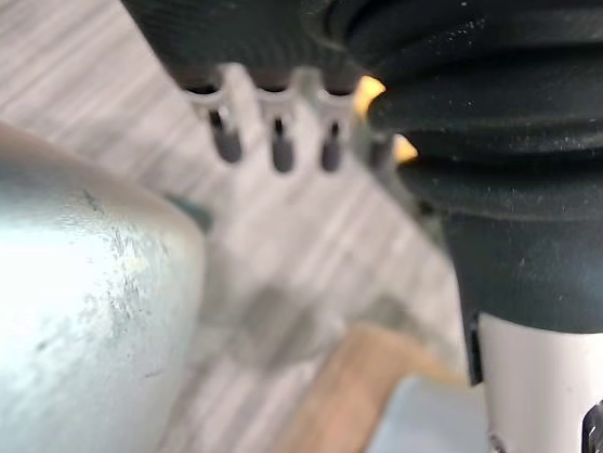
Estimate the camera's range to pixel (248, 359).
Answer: Around 57.7 cm.
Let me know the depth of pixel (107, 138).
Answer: That's 48.8 cm.
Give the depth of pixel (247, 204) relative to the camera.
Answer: Close to 58.5 cm.
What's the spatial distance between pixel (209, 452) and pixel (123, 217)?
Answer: approx 57.8 cm
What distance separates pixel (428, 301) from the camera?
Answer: It's roughly 79.1 cm from the lens.
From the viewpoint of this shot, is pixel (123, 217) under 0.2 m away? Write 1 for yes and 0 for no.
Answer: 1
